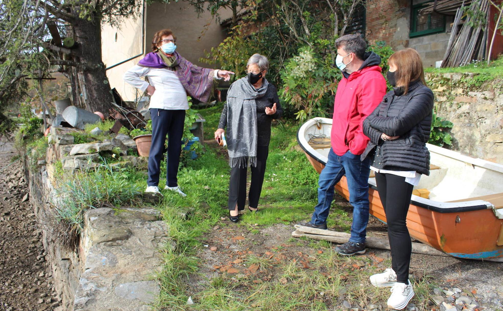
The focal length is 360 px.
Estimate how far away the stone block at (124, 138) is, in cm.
625.0
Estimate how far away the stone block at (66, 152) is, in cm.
571.1
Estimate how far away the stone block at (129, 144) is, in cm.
598.8
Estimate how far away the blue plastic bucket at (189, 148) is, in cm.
604.7
